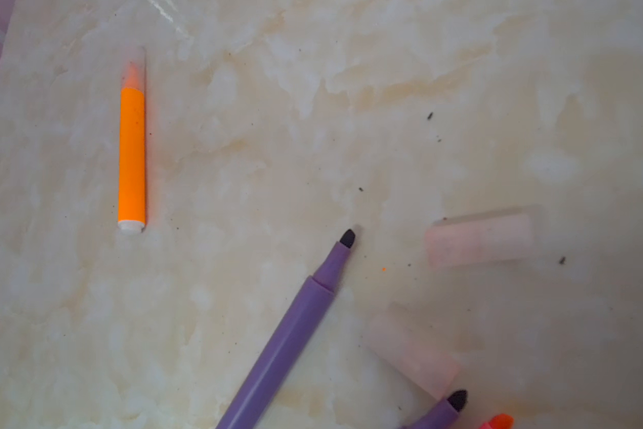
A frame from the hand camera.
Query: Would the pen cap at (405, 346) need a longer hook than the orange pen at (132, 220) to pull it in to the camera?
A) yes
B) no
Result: B)
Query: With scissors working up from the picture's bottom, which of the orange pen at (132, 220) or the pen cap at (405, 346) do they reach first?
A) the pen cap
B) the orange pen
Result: A)
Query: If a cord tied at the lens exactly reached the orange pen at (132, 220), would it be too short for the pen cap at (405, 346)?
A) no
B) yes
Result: A)
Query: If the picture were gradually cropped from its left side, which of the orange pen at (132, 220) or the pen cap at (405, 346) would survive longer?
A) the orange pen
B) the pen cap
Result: B)
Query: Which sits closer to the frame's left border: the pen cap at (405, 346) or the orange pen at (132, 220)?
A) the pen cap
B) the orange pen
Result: B)
